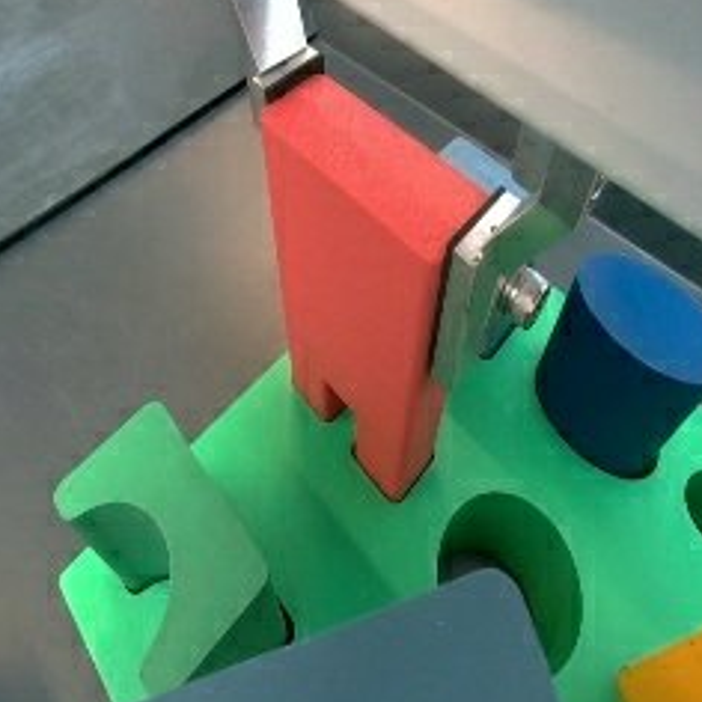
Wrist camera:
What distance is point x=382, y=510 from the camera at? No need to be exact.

18 cm.

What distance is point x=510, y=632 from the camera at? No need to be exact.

7 cm.

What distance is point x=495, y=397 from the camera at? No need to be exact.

20 cm.

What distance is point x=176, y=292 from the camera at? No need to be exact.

30 cm.

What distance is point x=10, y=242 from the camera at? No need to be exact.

31 cm.

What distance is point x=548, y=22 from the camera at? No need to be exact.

7 cm.

